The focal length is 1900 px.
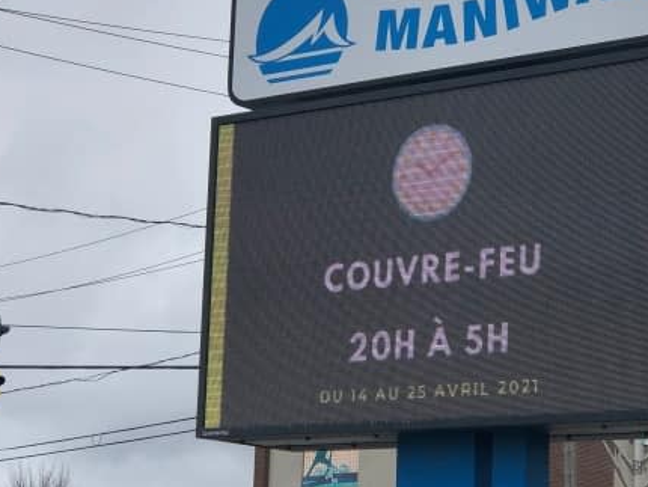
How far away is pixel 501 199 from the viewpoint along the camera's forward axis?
13.6 m

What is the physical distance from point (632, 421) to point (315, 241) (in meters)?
3.07

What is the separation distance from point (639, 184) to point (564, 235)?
648mm

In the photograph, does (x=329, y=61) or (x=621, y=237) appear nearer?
(x=621, y=237)

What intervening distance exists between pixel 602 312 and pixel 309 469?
28.0m

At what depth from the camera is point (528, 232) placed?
13.4 m

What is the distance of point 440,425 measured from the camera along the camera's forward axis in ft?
44.3

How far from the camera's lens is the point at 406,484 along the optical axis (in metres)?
14.6

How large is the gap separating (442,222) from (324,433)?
1.81 metres

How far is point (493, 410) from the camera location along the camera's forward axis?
13266 millimetres

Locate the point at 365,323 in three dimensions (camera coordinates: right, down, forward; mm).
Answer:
(307, 591, 14054)

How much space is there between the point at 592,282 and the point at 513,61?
2131mm

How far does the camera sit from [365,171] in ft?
47.3

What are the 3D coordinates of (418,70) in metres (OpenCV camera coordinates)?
(0.73, -1.35, 14.77)

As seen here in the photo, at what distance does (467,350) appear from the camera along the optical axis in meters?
13.5

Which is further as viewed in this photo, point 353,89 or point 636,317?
point 353,89

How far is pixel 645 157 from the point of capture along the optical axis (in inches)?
511

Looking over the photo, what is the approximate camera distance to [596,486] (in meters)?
39.5

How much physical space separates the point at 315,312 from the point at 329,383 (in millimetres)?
568

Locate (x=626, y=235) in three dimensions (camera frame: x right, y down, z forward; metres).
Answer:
(2.06, -0.05, 12.91)
